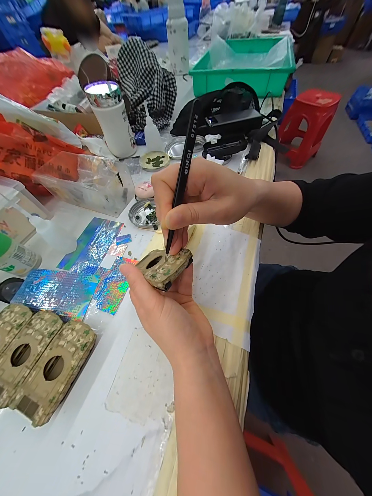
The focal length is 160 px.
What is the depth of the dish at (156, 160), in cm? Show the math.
Edge pixels: (139, 161), (169, 161)
True size across the line of sight ~ 8.3 cm
Size in the image = 169 - 139 = 30 px
Depth = focal length * true size / size in the image = 160 * 8.3 / 30 = 44.3 cm
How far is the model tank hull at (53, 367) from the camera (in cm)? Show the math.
Edge pixels: (87, 325), (24, 416)
True size across the line of sight ~ 14.3 cm
Size in the image = sqrt((87 - 24)**2 + (416 - 325)**2) = 111 px
Depth = focal length * true size / size in the image = 160 * 14.3 / 111 = 20.6 cm
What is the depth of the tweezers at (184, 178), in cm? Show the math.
Edge pixels: (198, 98), (167, 256)
True size across the line of sight ~ 14.2 cm
Size in the image = sqrt((198 - 167)**2 + (256 - 98)**2) = 161 px
Depth = focal length * true size / size in the image = 160 * 14.2 / 161 = 14.1 cm
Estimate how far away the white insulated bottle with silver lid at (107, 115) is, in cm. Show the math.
Edge pixels: (98, 81), (130, 156)
True size across the line of sight ~ 21.0 cm
Size in the image = sqrt((130 - 98)**2 + (156 - 81)**2) = 82 px
Depth = focal length * true size / size in the image = 160 * 21.0 / 82 = 41.0 cm
